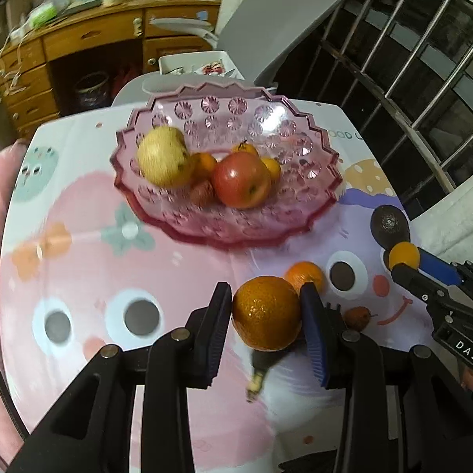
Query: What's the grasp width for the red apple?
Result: Maybe 2.6in.
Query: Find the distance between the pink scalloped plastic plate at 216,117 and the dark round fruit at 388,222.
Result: roughly 11.6in
